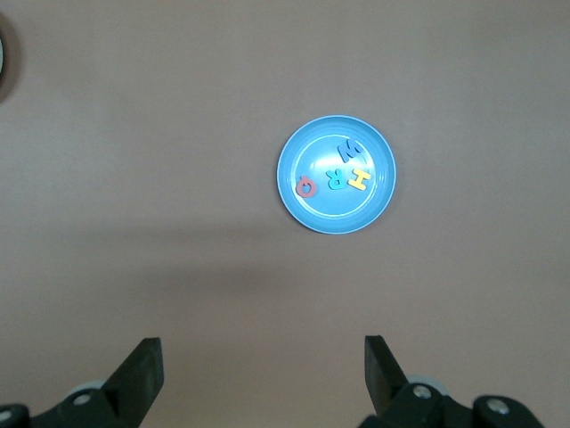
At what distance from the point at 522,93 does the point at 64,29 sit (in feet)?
2.56

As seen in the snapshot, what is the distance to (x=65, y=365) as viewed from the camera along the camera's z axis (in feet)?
2.10

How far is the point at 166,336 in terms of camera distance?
0.63 metres

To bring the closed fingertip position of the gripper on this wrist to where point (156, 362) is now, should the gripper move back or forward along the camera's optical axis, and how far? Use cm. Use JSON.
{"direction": "back", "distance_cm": 2.1}

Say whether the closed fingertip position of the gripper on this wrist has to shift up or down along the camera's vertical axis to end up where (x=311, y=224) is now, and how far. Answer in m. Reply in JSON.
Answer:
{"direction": "up", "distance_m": 0.045}

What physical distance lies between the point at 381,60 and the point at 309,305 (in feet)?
1.44

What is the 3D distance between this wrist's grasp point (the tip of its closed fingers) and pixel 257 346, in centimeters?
49.7

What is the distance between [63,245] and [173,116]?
1.008ft

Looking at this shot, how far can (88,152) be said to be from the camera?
23.59 inches

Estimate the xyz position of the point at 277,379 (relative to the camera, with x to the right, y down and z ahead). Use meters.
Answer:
(-0.018, 0.301, 0.631)

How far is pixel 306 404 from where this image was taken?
0.63 metres

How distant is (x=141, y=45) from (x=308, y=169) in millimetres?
354

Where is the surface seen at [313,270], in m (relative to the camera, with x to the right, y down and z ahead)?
(0.046, 0.097, 0.610)

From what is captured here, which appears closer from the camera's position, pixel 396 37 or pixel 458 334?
pixel 396 37

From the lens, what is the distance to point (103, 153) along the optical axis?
1.965ft

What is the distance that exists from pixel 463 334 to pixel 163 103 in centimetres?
66.7

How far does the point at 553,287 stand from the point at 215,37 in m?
0.73

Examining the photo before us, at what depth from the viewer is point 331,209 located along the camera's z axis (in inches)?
23.26

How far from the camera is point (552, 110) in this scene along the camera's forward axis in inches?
22.53

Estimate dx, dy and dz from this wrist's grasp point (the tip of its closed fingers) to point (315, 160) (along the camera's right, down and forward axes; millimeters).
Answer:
(59, -152, 421)

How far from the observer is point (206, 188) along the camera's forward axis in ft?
1.97

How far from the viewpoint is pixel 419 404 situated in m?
0.10

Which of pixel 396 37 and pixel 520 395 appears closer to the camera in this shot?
pixel 396 37

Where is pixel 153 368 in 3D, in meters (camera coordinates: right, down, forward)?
(-0.055, 0.063, 0.140)
